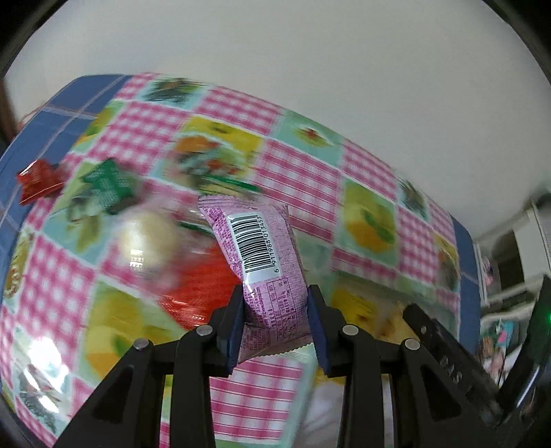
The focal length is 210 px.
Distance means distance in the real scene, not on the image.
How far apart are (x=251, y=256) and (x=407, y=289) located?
28.9 cm

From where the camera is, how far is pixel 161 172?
224mm

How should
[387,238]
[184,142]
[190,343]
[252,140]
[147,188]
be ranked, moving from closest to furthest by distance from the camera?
[190,343], [147,188], [184,142], [252,140], [387,238]

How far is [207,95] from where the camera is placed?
275 millimetres

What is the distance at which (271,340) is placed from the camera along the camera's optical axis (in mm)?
100

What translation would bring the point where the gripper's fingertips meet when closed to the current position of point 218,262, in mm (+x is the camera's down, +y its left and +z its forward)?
(-9, 54, 71)

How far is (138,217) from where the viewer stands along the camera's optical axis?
157mm

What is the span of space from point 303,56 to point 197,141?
0.21 m

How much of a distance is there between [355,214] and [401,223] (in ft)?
0.36

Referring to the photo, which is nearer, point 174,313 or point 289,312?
point 289,312

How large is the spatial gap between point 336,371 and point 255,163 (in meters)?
0.25

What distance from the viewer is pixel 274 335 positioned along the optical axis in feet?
0.33

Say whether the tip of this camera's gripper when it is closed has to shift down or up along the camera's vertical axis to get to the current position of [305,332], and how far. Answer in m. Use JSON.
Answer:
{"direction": "down", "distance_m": 0.018}

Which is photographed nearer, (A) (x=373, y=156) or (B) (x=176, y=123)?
(B) (x=176, y=123)

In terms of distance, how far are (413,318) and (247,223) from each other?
15.7 cm

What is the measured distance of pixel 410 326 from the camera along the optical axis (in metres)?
0.14

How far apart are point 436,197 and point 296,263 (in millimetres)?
487

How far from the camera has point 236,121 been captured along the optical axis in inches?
10.92

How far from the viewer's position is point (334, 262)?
25.6 centimetres

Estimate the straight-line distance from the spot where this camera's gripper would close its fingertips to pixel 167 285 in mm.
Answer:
111

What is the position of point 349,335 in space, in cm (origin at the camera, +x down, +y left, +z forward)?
(3.7, -2.8, 7.0)

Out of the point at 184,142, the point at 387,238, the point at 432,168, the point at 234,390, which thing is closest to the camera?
the point at 234,390

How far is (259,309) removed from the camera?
0.10 meters

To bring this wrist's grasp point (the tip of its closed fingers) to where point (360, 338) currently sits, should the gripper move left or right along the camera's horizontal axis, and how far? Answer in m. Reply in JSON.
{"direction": "right", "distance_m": 0.032}

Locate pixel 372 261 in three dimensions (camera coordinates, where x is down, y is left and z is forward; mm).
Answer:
(34, -138, 274)

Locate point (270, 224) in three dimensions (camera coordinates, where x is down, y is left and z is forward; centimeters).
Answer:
(-0.7, 0.2, 12.1)
